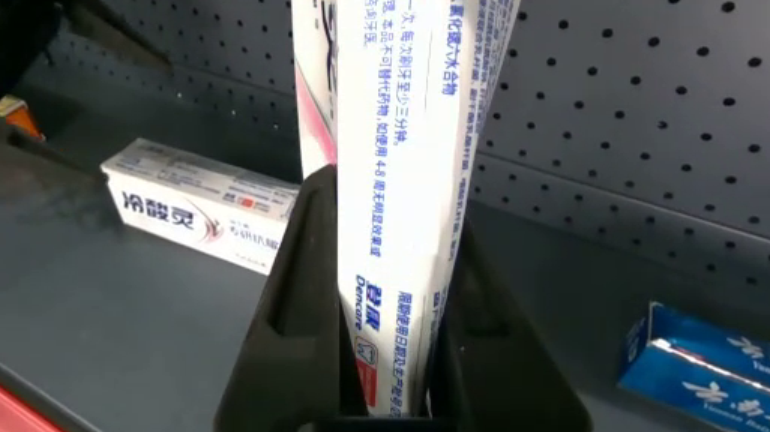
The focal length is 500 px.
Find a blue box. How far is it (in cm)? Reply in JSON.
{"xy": [731, 368], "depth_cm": 28.1}
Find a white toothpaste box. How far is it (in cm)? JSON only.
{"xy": [200, 206], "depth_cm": 37.1}
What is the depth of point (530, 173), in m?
0.396
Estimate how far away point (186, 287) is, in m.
0.372
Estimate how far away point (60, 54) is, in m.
0.578
